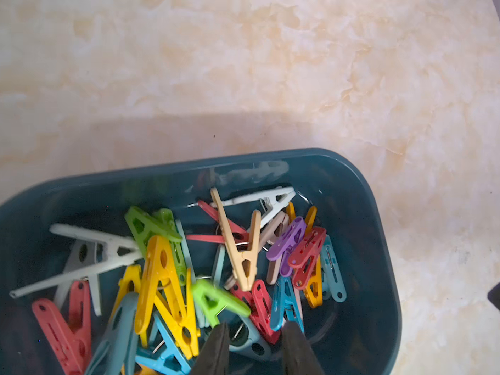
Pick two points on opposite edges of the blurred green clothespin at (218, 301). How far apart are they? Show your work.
Physical span: about 2.4 cm
Edges: (206, 319), (226, 291)
Span in the image = sqrt((226 - 206)^2 + (319 - 291)^2) = 34 px
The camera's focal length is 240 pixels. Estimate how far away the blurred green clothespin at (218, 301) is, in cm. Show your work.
Depth = focal length * physical span / span in the image = 240 * 2.4 / 34 = 16.9 cm
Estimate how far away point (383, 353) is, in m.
0.18
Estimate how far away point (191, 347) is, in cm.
16.4
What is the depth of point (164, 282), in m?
0.16
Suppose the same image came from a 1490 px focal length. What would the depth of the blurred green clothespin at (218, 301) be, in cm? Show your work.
Depth = focal length * physical span / span in the image = 1490 * 2.4 / 34 = 105.2 cm
